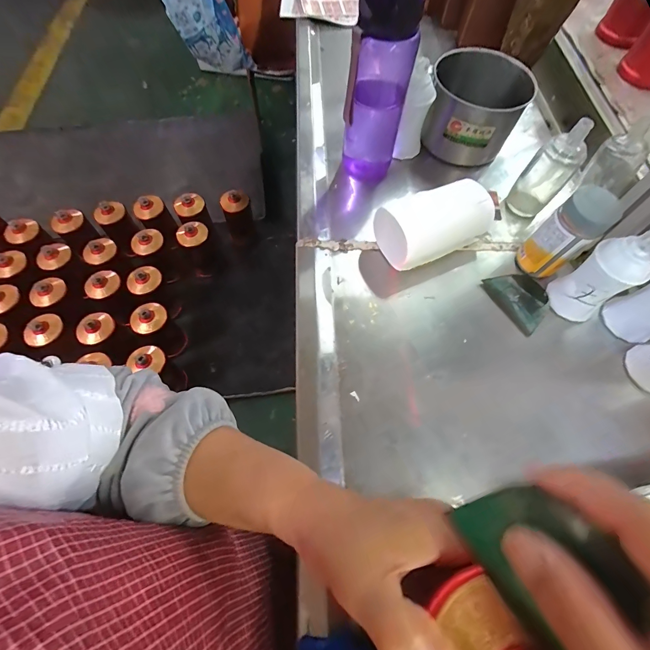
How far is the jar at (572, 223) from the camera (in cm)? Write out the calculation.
Opposite edges: (525, 273), (608, 191)
Physical span ~ 13.5 cm
Span in pixels = sqrt((608 - 525)**2 + (273 - 191)**2) = 117 px
Focal length ~ 350 px
Depth = focal length * physical span / span in pixels = 350 * 13.5 / 117 = 40.4 cm
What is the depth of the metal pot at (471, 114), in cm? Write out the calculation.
Opposite edges: (478, 47), (478, 166)
Physical span ~ 17.4 cm
Span in pixels = 166 - 47 = 119 px
Depth = focal length * physical span / span in pixels = 350 * 17.4 / 119 = 51.2 cm
